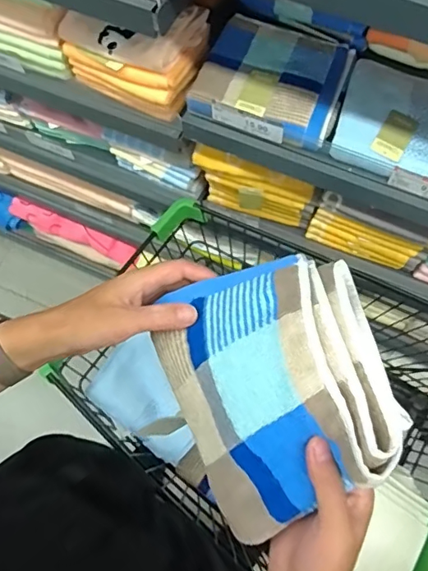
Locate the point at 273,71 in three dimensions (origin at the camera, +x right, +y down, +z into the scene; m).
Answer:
(0.084, -0.299, 0.661)

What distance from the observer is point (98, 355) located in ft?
3.027

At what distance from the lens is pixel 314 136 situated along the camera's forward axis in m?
0.626

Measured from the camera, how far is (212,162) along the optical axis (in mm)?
779

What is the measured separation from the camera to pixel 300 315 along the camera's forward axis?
1.124ft

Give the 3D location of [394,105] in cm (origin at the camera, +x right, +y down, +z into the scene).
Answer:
(24.6, -24.5, 63.0)

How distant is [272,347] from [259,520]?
0.396 feet

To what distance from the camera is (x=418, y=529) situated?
802mm

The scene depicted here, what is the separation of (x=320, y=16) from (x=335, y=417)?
0.617 metres

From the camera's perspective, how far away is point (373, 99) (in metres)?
0.635

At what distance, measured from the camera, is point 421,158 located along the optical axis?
59.1cm

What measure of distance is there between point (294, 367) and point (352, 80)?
495 millimetres

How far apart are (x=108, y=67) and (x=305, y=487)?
1.967ft

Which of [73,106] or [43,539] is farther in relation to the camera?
[73,106]

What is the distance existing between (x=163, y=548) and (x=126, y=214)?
0.895 meters

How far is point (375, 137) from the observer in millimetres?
605

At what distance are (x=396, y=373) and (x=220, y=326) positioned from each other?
77.9 cm

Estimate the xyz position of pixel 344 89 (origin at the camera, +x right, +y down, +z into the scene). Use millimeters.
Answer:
(180, -271, 645)

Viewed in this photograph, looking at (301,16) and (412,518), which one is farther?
(412,518)

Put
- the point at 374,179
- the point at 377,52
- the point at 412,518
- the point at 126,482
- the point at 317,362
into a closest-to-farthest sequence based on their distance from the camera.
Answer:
the point at 317,362, the point at 126,482, the point at 374,179, the point at 377,52, the point at 412,518

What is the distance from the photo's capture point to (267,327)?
356 mm

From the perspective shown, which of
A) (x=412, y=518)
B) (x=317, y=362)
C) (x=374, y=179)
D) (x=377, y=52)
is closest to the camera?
(x=317, y=362)

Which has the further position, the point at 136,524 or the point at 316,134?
the point at 316,134
